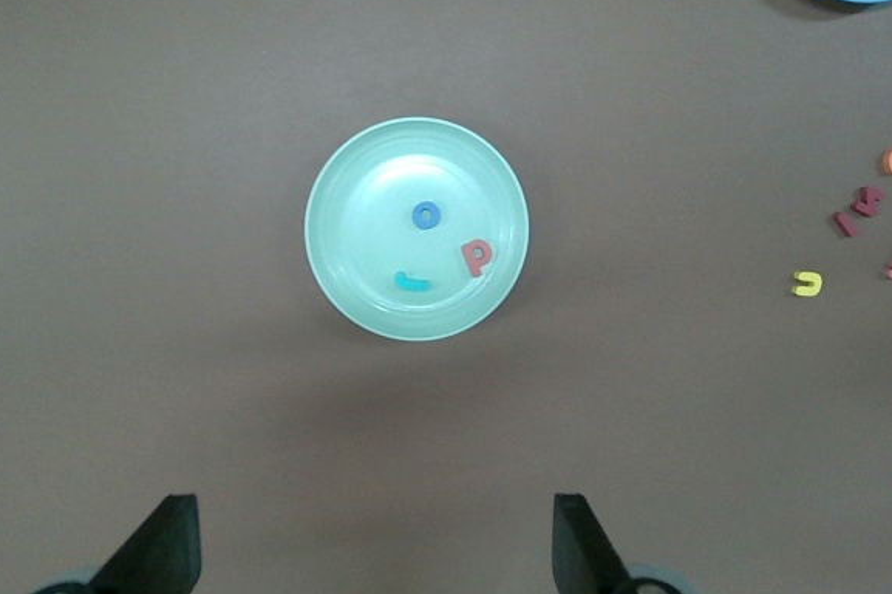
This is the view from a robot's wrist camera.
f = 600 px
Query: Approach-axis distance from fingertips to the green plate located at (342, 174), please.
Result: Roughly 38.4 centimetres
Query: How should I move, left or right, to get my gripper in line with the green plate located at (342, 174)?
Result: Left
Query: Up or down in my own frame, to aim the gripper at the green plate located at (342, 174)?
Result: Up
